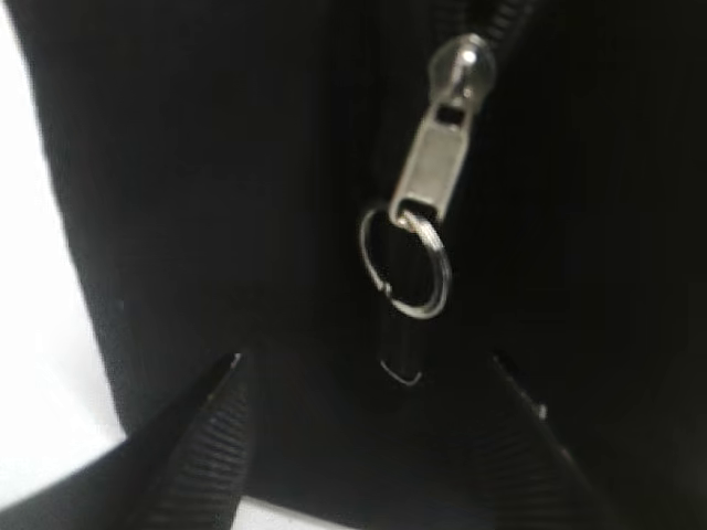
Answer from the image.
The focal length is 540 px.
Q: Check which of the surface at column 188, row 273 and the surface at column 221, row 487 is farther from the camera.
A: The surface at column 188, row 273
Q: Give the depth of the surface at column 343, row 103 relative to the camera. (in inches)
A: 5.1 inches
Q: depth of the surface at column 345, row 161
(in inches)
A: 5.3 inches
Q: Say the depth of the surface at column 440, row 350. (in inches)
A: 5.5 inches
Q: From the camera's viewpoint, is the surface at column 297, row 66 closer in than the surface at column 225, row 271? Reply YES or NO.
A: YES
Q: If I drew a straight line from the surface at column 297, row 66 to the surface at column 225, row 271, how long would it be? (in inches)
A: 2.3 inches
